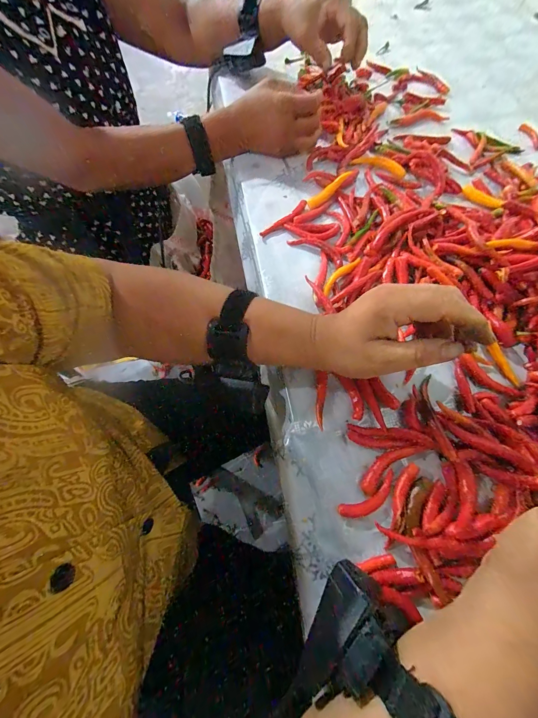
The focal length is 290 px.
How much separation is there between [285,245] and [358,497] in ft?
0.910

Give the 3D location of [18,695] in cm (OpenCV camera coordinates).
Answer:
(-11.7, 15.7, 13.7)

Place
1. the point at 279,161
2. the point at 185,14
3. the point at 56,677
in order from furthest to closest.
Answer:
the point at 185,14 > the point at 279,161 > the point at 56,677

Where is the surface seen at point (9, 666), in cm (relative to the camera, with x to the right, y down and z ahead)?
(-12.3, 14.6, 14.0)

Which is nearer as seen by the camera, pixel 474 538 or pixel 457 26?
pixel 474 538

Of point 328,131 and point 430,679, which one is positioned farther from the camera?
point 328,131

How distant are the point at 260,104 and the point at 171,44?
31.3 cm

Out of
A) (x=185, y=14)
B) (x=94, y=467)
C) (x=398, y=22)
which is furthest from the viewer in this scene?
(x=398, y=22)

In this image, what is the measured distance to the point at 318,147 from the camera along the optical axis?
409 millimetres

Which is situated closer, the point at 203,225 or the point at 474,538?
the point at 474,538

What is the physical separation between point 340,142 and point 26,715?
0.589 m

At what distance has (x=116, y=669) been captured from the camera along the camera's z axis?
0.575ft

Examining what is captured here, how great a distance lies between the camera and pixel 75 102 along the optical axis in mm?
401

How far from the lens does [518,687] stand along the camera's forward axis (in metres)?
0.144

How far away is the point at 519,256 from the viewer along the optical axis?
11.66 inches

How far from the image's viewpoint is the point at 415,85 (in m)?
0.491

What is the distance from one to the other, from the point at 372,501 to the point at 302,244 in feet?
0.912

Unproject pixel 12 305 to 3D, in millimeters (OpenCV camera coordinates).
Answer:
(-162, -34, 187)

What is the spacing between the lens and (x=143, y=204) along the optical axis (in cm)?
55.0

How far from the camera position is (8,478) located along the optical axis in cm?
15.9

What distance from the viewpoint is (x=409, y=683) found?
16.1cm

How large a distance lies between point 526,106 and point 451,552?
686 millimetres

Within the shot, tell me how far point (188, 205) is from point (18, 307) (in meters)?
0.532
